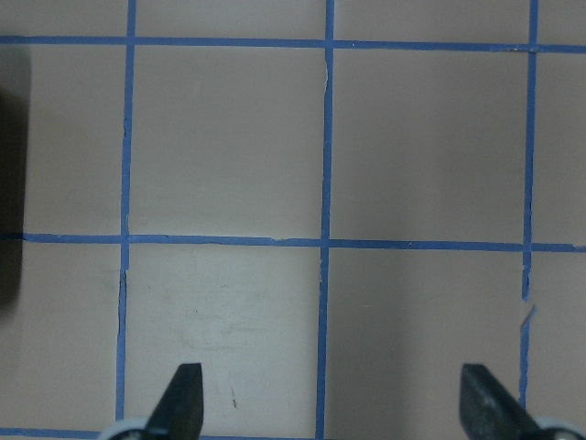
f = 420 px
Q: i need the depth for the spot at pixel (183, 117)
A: 50.6 cm
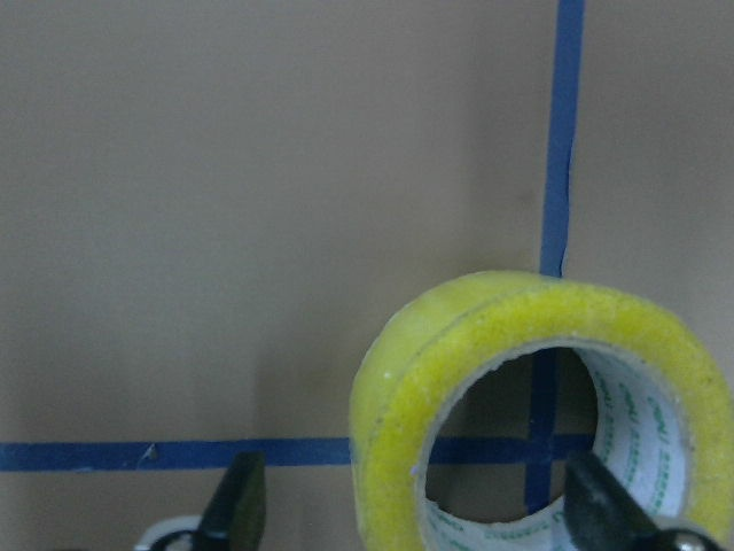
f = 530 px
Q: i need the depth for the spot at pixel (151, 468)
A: 17.9 cm
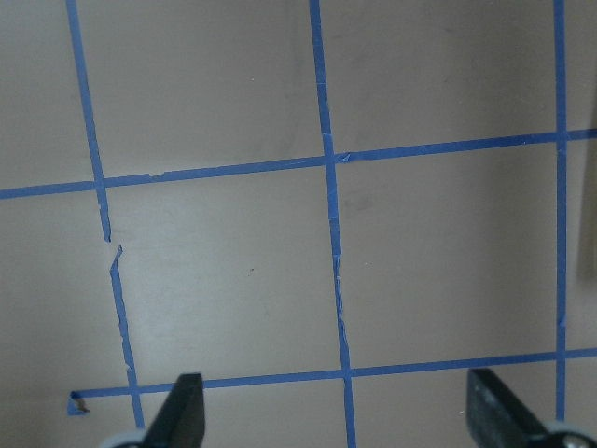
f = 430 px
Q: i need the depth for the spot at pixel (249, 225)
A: 46.1 cm
